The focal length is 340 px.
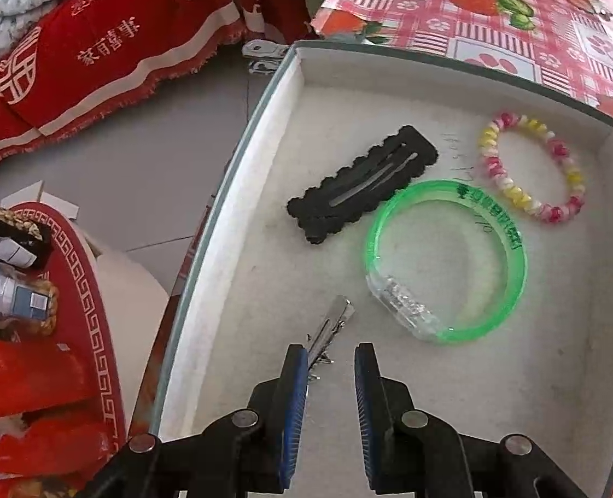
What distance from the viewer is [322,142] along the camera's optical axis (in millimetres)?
184

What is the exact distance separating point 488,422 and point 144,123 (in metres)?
1.144

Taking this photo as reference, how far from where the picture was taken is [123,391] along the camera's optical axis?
0.377 metres

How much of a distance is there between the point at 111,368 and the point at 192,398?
0.330 metres

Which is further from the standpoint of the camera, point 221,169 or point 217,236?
point 221,169

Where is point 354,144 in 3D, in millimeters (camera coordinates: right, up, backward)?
(26, 59, -180)

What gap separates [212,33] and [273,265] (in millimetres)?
869

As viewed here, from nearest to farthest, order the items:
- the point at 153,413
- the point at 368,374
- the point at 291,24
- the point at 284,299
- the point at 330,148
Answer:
the point at 368,374 → the point at 153,413 → the point at 284,299 → the point at 330,148 → the point at 291,24

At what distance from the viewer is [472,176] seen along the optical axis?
0.162 metres

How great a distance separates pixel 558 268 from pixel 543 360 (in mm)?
49

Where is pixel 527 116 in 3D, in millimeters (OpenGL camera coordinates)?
(132, 84, -162)

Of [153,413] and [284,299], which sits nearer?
[153,413]

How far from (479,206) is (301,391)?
0.124m

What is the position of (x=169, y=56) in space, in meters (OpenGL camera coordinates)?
(-0.398, 0.552, -0.795)

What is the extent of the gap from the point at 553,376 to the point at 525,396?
19 millimetres

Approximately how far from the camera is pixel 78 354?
381 mm

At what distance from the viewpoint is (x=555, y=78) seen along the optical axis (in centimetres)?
18.4

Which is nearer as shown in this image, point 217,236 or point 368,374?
point 368,374

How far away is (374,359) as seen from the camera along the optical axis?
107mm

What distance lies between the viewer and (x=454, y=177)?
163 millimetres

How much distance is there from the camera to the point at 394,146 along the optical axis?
0.548ft

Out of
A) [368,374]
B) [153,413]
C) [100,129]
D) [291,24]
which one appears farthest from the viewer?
[100,129]

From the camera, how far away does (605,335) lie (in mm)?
121
